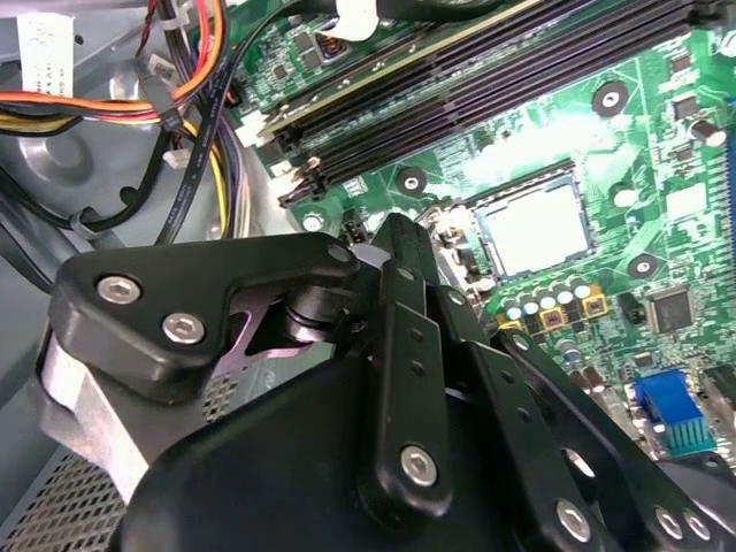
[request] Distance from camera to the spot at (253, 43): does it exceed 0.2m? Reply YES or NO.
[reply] NO.
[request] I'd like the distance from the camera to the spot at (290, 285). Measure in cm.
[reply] 10.1cm.
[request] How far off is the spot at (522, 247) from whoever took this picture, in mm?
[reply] 183mm.
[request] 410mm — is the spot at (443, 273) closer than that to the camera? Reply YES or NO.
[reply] YES.
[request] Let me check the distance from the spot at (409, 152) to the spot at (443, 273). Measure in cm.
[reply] 5.4cm.
